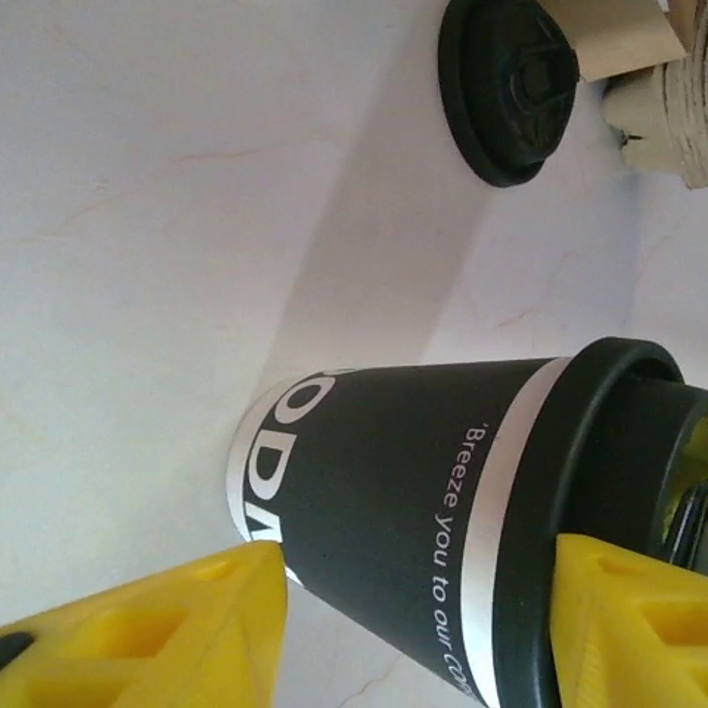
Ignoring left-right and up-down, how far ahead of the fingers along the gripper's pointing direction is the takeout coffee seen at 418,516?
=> 0.017m
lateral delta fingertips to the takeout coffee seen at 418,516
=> right 0.001m
